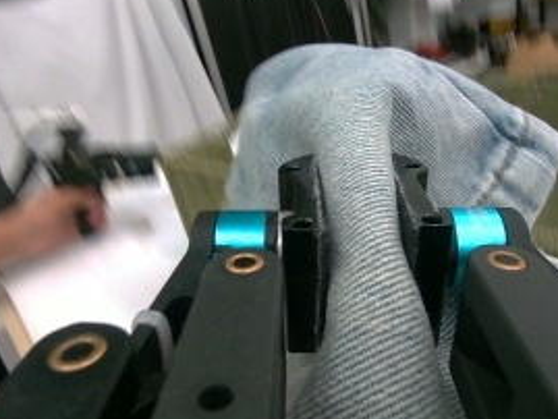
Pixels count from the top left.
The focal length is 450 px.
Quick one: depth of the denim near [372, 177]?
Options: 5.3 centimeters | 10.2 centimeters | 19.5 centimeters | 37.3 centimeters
10.2 centimeters
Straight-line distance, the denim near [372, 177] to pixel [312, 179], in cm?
1.4 centimeters
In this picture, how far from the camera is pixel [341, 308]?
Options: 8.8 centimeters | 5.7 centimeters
8.8 centimeters
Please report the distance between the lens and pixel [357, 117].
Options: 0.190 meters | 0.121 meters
0.121 meters
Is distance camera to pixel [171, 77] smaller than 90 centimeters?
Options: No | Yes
No
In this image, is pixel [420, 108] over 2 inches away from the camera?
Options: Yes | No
Yes
